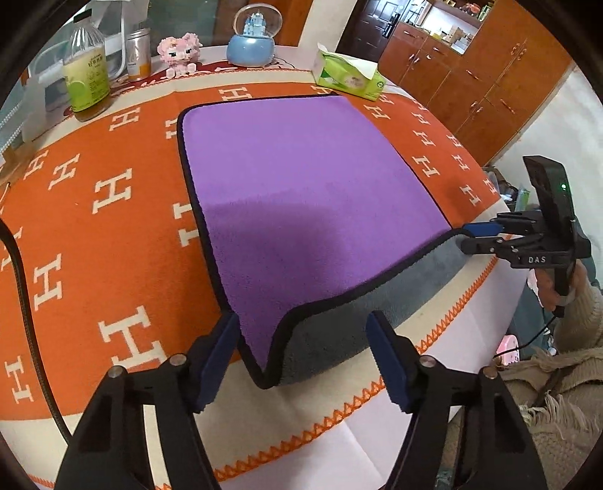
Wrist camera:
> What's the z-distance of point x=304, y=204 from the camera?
~21.3 cm
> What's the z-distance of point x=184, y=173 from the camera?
~19.4 cm
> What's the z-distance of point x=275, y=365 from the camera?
~11.6 cm
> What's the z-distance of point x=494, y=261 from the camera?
~28.1 cm
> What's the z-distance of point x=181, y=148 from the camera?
~20.5 cm
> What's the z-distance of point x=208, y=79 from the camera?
~29.8 cm
